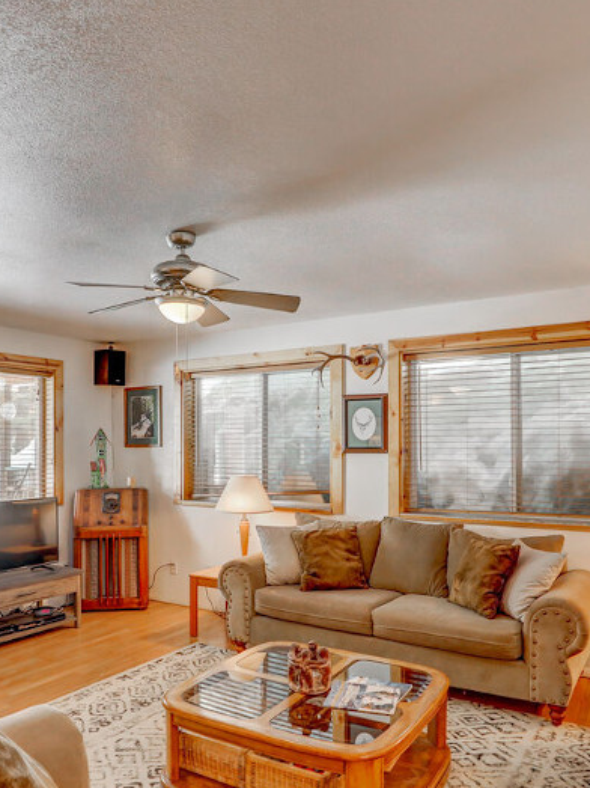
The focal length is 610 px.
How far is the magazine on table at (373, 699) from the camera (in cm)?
257.8
